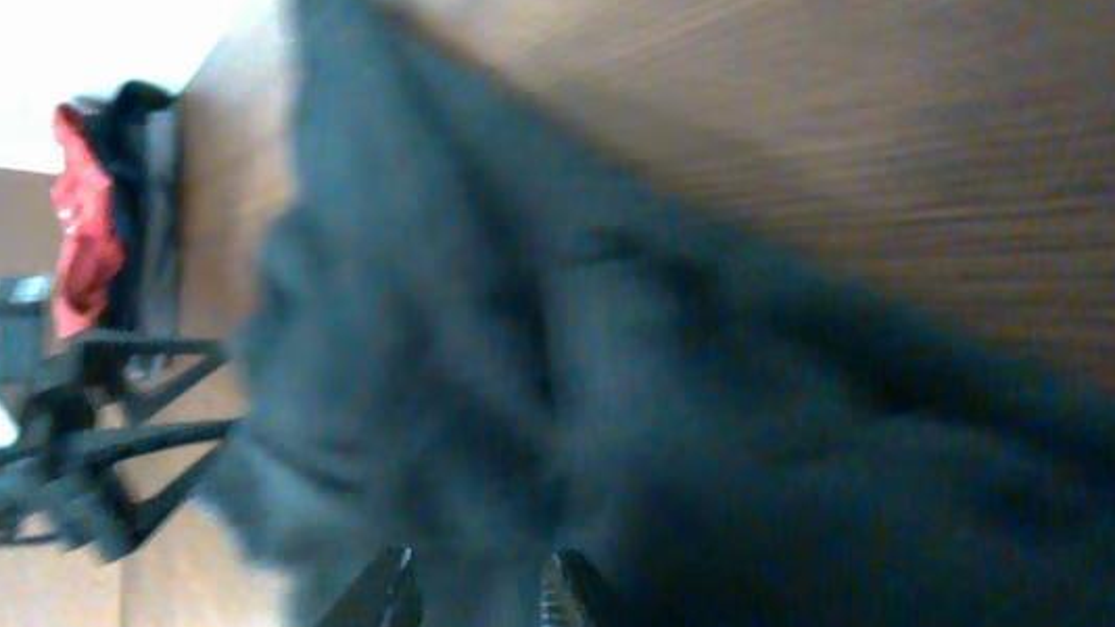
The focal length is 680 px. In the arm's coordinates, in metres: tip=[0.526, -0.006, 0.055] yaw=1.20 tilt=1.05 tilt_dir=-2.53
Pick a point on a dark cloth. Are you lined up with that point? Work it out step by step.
Dark cloth: pixel (694, 439)
Spot straight below the gripper: (680, 541)
Offset right in the picture ≈ 0.002 m
Offset up in the picture ≈ 0.018 m
Picture right, in the arm's axes = (cos(yaw), sin(yaw)) = (cos(1.20), sin(1.20)) = (0.362, 0.932)
Picture up, in the arm's axes = (-sin(yaw), cos(yaw)) = (-0.932, 0.362)
Move = offset right × picture right + offset up × picture up = 0.002 × (0.362, 0.932) + 0.018 × (-0.932, 0.362) = (-0.016, 0.008) m
Target = tip + move = (0.526, -0.006) + (-0.016, 0.008) = (0.510, 0.002) m
Length of the move = √((-0.016)² + 0.008²) = 0.018 m
Lined up (within 0.02 m)? 0.018 < 0.02, so yes
